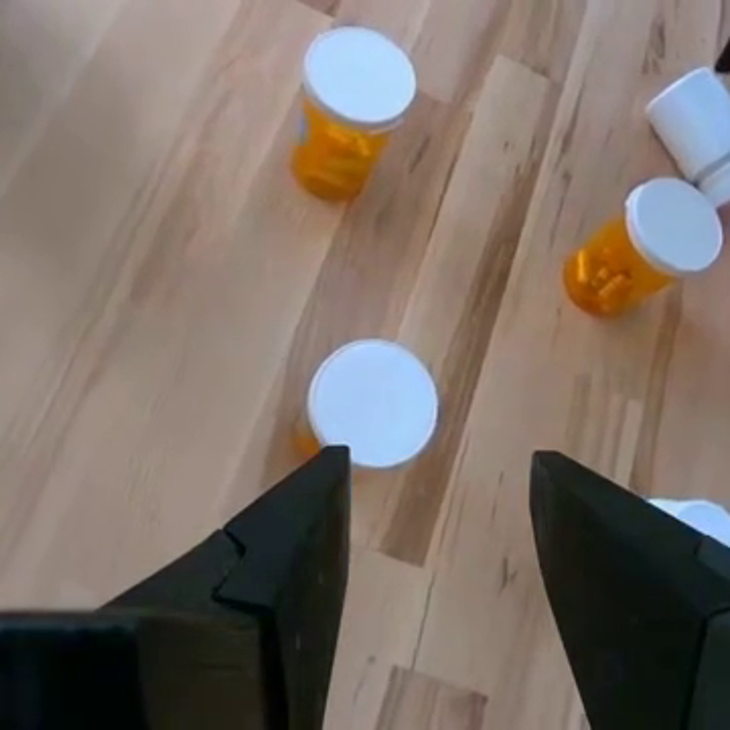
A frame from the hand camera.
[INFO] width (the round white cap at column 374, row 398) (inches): 1.8
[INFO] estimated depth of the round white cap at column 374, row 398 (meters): 0.225
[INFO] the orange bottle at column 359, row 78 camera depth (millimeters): 258
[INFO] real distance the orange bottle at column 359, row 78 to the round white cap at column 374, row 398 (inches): 5.1
